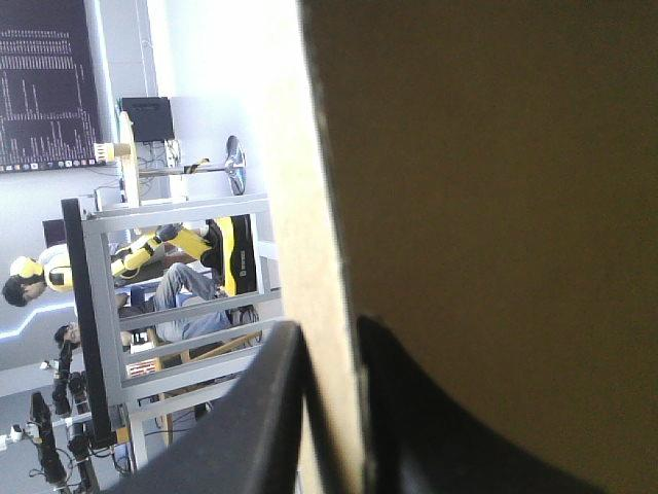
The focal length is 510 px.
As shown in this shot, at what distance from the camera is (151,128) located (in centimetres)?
482.0

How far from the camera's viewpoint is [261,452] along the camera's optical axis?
6.8cm

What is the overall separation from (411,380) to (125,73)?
213.57 inches

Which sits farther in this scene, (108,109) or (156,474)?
(108,109)

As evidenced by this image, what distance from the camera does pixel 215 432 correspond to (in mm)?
74

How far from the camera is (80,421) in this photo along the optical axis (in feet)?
6.587

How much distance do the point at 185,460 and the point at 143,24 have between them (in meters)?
5.601

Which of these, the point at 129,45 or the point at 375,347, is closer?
the point at 375,347

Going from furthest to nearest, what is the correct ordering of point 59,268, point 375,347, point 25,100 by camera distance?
point 25,100, point 59,268, point 375,347

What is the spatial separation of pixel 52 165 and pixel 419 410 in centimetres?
535.2

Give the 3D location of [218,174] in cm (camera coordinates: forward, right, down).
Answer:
(397.9, -83.4, -37.0)

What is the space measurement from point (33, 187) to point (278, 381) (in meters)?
5.313

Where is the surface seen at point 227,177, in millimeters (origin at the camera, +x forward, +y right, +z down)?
(3805, -729, -331)

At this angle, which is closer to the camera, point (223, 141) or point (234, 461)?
point (234, 461)

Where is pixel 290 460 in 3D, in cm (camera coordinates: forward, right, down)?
(8.7, -0.6, 4.0)

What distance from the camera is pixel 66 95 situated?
15.690ft

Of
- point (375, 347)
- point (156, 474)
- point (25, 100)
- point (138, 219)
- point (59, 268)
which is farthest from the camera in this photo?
point (25, 100)

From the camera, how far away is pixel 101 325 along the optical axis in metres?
1.703

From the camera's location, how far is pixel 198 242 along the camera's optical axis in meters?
3.854

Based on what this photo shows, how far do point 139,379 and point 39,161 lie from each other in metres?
3.707

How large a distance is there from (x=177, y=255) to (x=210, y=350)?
1.293 meters

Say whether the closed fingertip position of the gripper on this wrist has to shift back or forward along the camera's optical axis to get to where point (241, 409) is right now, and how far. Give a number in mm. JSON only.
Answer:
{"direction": "back", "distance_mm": 40}

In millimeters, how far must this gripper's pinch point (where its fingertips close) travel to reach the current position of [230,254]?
3545

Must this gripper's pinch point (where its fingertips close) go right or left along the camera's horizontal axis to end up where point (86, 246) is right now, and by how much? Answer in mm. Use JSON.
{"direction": "left", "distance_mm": 770}

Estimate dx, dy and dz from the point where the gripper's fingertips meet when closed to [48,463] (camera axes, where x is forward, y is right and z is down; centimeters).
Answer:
(156.6, -90.8, 76.4)

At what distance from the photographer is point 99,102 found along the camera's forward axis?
16.054 ft

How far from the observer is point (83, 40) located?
4.827 m
